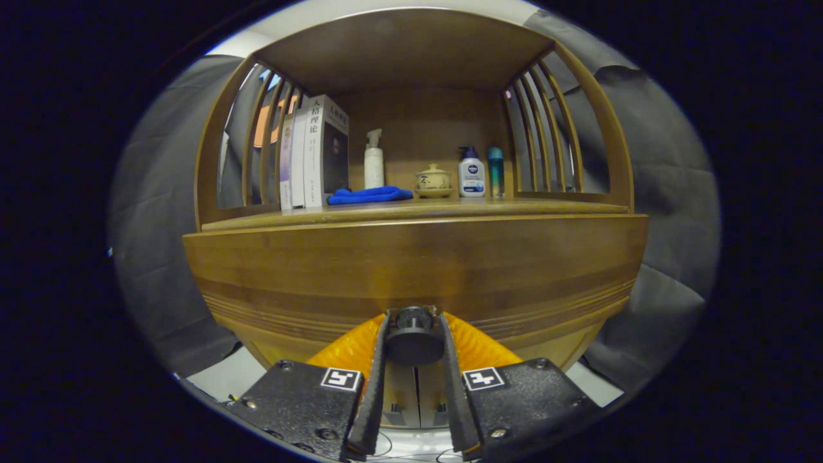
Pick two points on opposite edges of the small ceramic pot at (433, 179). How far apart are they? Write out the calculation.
Physical span ≈ 6.9 cm
Opposite edges: (417, 177), (450, 175)
Span in the image = √((450 - 417)² + (177 - 175)²) = 33 px
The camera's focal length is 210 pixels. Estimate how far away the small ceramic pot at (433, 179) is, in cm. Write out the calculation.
Distance = focal length · physical span / span in the image = 210 · 6.9 / 33 = 43.9 cm
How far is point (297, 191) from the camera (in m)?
0.33
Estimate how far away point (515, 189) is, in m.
0.46
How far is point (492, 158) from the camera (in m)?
0.44
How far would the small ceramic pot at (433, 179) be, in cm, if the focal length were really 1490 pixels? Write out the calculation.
Distance = focal length · physical span / span in the image = 1490 · 6.9 / 33 = 311.5 cm
